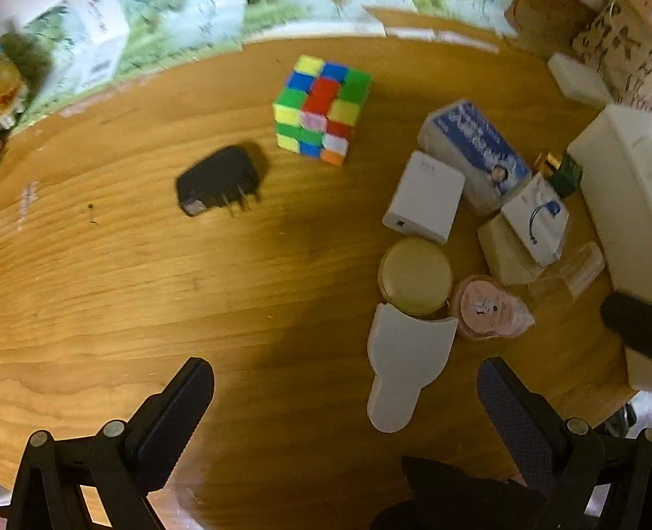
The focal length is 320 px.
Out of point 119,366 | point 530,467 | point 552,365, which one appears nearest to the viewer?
point 530,467

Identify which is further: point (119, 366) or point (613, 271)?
point (613, 271)

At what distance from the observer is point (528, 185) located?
0.691 feet

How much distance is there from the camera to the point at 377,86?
0.261 m

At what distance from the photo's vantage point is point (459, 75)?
275 millimetres

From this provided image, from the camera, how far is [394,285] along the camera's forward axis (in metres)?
0.212

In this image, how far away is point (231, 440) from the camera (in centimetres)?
19.9

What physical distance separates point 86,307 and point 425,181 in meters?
0.290

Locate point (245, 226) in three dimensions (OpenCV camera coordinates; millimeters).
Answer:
(-60, -29, 228)

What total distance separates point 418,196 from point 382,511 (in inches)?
9.77

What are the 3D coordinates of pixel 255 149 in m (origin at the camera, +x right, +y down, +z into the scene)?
(-0.058, -0.094, 0.240)

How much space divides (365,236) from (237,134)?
5.39 inches

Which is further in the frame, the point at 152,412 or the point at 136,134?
the point at 136,134

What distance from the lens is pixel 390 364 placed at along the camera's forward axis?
200mm

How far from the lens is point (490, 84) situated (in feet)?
0.909

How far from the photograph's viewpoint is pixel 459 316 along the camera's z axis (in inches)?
8.32

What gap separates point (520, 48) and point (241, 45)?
366 millimetres

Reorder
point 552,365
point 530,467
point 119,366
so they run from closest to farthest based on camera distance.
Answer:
1. point 530,467
2. point 119,366
3. point 552,365

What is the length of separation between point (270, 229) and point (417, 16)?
1.079ft

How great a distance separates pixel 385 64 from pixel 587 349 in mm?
357

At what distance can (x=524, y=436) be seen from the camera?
6.9cm

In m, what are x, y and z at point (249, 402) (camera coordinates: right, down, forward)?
(-0.056, 0.098, 0.206)

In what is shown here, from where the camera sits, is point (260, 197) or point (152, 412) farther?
point (260, 197)
